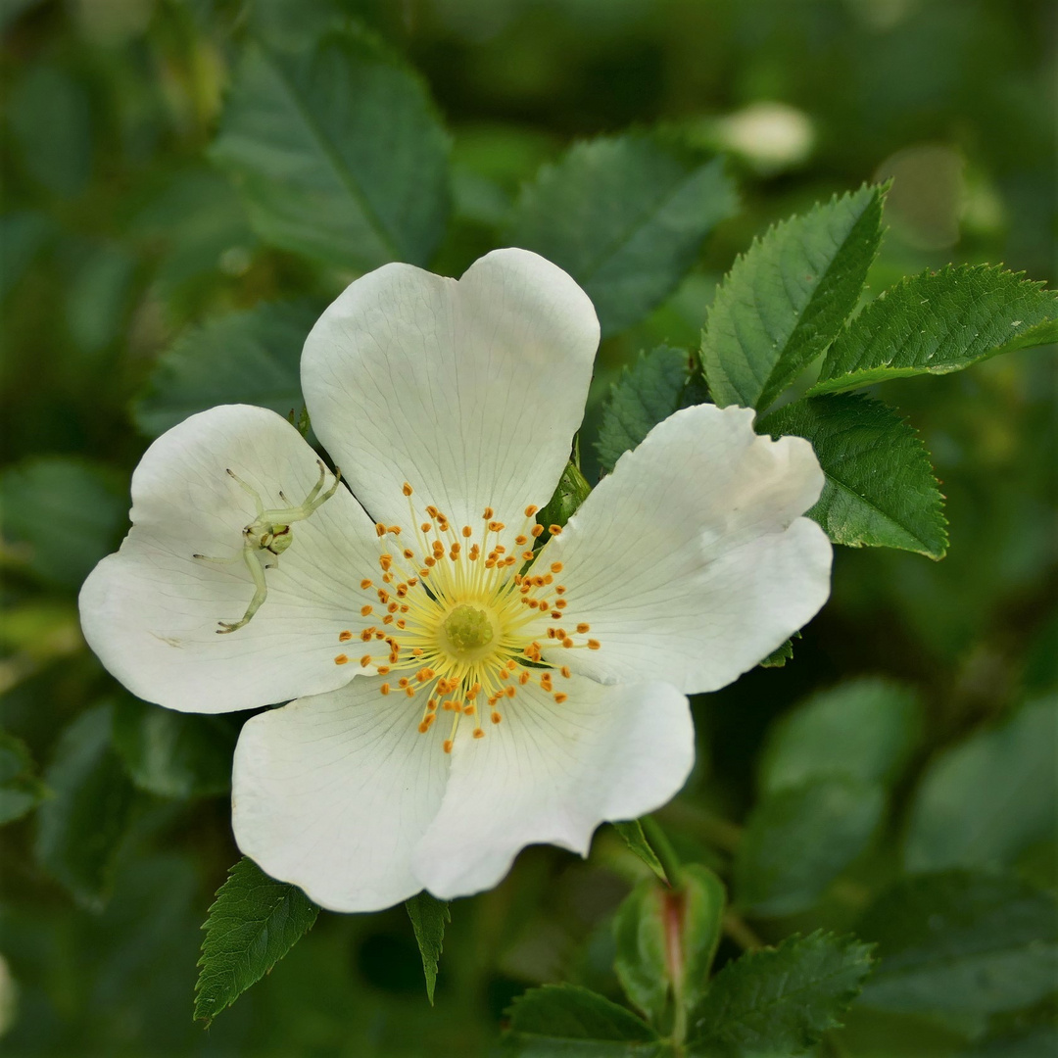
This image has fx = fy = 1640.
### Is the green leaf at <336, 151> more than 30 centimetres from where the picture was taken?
no

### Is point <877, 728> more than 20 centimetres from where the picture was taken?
no

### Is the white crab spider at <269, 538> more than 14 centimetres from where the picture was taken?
no

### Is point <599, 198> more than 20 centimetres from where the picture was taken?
no

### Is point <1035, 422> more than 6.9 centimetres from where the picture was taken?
yes

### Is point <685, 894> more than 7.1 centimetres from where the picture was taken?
yes

